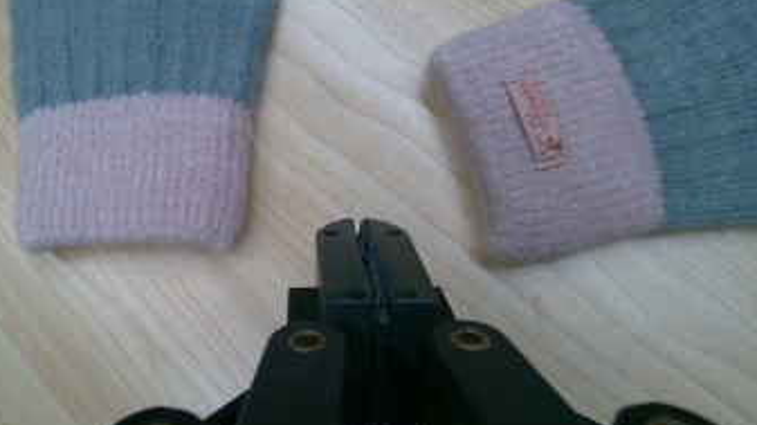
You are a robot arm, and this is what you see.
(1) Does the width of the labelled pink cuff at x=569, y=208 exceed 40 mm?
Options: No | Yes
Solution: Yes
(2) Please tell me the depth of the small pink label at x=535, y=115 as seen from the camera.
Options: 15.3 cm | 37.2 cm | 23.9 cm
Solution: 15.3 cm
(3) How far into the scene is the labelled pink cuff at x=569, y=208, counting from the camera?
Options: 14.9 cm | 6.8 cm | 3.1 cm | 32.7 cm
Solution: 14.9 cm
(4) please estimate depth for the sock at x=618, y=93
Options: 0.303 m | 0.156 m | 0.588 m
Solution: 0.156 m
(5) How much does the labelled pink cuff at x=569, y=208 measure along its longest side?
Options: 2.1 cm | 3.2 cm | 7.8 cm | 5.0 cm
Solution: 7.8 cm
